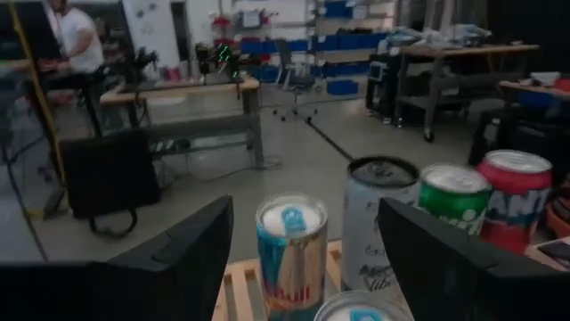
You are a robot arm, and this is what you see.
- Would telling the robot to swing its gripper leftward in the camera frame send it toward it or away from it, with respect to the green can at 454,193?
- away from it
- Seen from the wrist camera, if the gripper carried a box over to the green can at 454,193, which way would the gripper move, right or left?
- right
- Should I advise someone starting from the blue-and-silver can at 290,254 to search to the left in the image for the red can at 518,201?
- no
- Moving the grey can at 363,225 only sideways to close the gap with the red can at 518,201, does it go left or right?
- right
